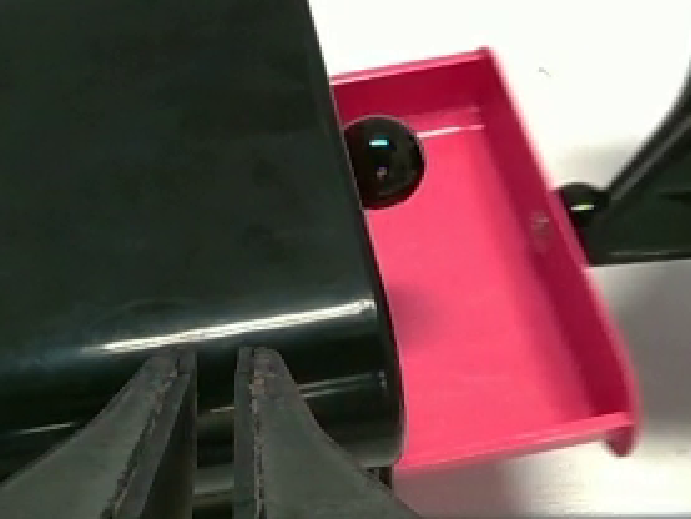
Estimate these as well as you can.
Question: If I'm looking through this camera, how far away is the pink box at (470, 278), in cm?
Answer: 39.3 cm.

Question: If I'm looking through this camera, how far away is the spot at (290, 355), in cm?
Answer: 24.7 cm.

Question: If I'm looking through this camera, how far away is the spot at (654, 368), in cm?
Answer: 45.0 cm.

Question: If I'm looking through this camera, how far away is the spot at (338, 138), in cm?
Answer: 28.3 cm.

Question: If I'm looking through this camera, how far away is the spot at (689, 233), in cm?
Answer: 36.0 cm.

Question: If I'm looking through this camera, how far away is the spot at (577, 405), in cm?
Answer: 35.7 cm.

